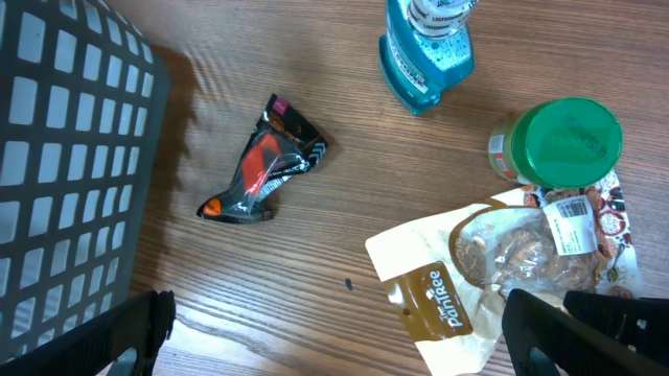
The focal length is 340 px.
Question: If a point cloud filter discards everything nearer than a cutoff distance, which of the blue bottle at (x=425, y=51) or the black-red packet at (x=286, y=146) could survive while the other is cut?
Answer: The black-red packet

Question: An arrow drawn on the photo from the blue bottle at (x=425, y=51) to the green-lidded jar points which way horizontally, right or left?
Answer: Right

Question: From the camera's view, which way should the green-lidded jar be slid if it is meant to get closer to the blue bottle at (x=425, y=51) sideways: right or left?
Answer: Left

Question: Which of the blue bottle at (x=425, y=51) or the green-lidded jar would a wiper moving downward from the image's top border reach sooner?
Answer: The blue bottle

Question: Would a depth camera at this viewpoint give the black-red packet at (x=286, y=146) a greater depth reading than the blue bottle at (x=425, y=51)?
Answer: Yes

